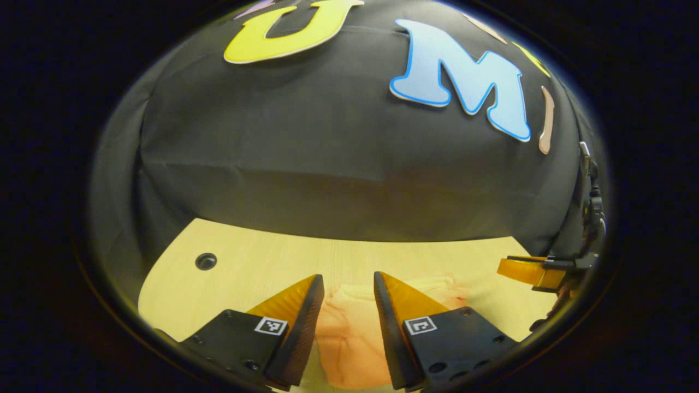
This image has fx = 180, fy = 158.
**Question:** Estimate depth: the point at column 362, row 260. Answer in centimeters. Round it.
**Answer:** 37 cm

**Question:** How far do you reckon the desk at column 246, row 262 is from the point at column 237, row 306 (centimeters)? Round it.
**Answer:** 12 cm

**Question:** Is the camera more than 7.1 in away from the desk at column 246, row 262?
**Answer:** yes

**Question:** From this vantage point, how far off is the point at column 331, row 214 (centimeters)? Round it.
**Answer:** 38 cm

